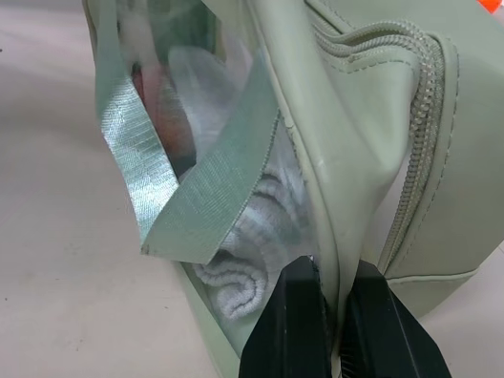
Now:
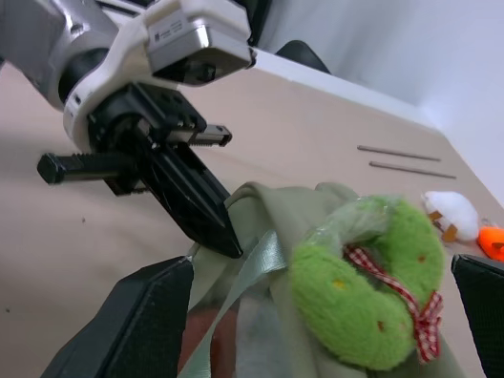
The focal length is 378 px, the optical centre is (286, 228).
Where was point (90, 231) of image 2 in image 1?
[12, 60]
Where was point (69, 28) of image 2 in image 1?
out of view
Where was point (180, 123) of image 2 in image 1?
out of view
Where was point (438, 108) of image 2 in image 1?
out of view
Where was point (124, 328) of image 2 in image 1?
on the gripper
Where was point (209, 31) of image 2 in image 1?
out of view
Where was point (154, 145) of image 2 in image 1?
out of view
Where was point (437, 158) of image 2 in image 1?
out of view
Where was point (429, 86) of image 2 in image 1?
out of view
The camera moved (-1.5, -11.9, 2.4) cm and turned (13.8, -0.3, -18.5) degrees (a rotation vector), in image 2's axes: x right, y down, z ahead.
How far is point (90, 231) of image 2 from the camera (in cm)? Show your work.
Match in image 1: (12, 60)
Lens distortion: small
Corrected for the turn = (12, 60) rotated by (-13.8, 0.3, 18.5) degrees = (88, 91)
Shift in y = 91 − 231 = -140 px
Pixels from centre = 91 − 228 = -137 px
Depth = (focal length × move down − pixels from centre × move ahead) ÷ shift = (378 × (-11.9) − (-137) × 2.4) ÷ (-140) = (-4498.2 − (-328.8)) ÷ (-140) = -4169.4 ÷ (-140) = 29.8 cm
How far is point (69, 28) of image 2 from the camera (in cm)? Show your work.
Match in image 1: out of view, so can't triangulate
Depth ≈ 19.6 cm
